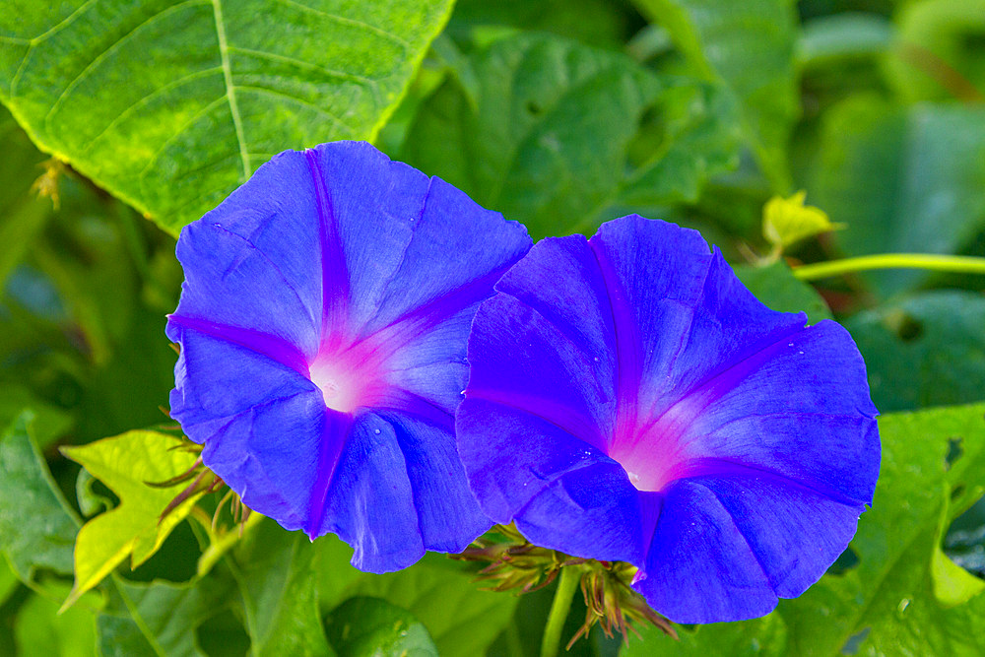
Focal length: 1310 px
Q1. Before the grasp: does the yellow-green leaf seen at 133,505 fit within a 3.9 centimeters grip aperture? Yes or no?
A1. yes

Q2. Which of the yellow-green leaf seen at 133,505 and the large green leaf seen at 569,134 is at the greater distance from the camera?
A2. The large green leaf is deeper.

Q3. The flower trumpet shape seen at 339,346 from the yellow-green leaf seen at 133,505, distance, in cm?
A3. Somewhere around 5.4 centimeters.

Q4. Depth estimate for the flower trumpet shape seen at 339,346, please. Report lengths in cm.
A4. 22.9 centimeters or so.

